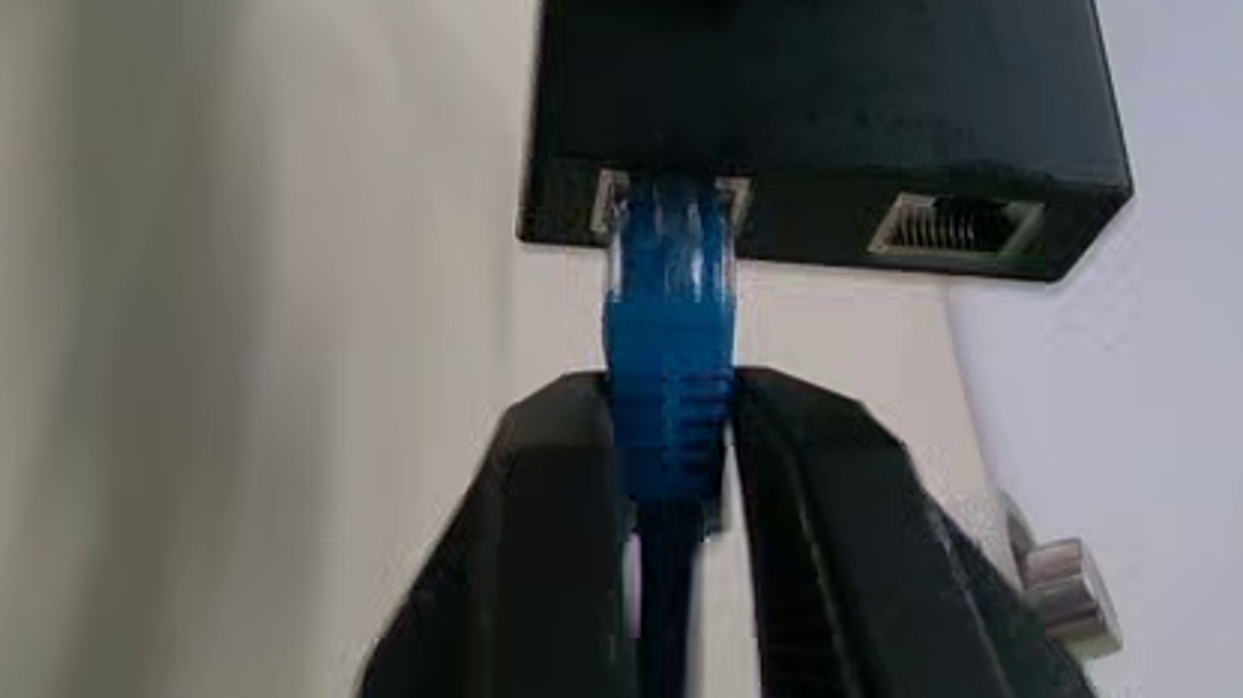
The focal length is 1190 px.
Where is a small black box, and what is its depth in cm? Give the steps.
Location: (897, 91)
Opposite edges: (544, 28), (1106, 69)
Size in pixels = √((1106 - 544)² + (69 - 28)²) = 563 px
Real size ≈ 5.3 cm
Distance from the camera = focal length × real size / size in pixels = 1190 × 5.3 / 563 = 11.2 cm
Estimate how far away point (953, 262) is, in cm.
11.5
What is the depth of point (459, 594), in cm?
7.2
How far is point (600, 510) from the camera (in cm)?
7.4
